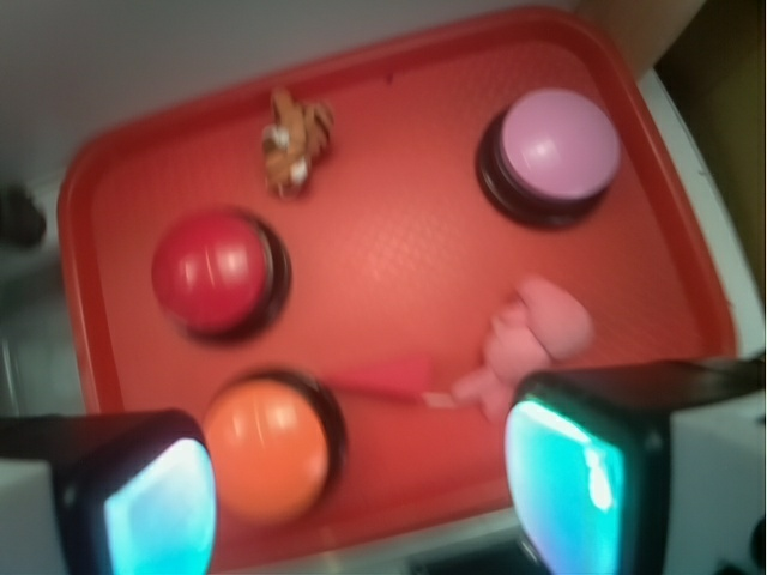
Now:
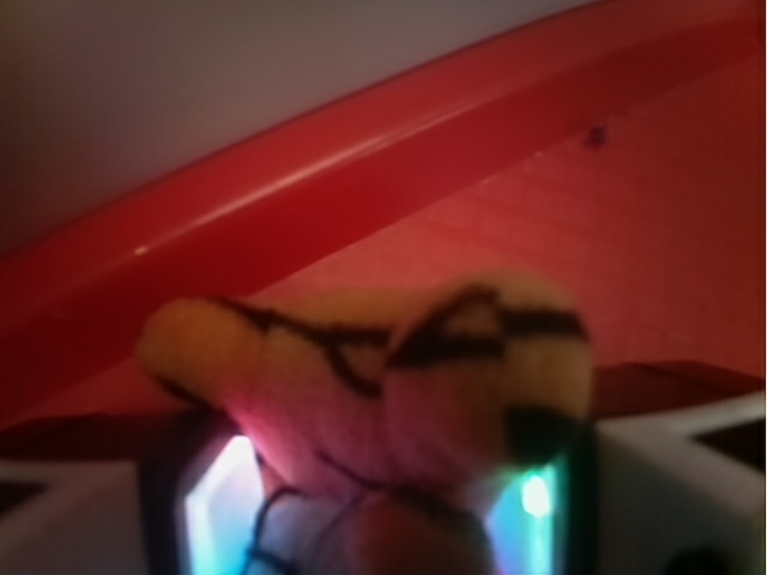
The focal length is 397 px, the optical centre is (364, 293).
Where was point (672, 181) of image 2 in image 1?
[417, 97]
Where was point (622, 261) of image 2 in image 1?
[388, 116]
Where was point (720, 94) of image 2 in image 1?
[457, 71]
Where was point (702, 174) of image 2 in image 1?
[430, 97]
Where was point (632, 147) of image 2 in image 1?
[406, 86]
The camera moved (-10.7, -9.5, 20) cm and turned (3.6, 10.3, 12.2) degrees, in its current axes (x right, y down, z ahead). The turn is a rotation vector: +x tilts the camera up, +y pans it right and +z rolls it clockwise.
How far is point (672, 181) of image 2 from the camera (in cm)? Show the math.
Match in image 1: (417, 97)
Lens distortion: too large to triangulate
Estimated depth ≈ 8.0 cm
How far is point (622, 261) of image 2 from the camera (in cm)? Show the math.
Match in image 1: (388, 116)
Lens distortion: too large to triangulate
Estimated depth ≈ 7.5 cm
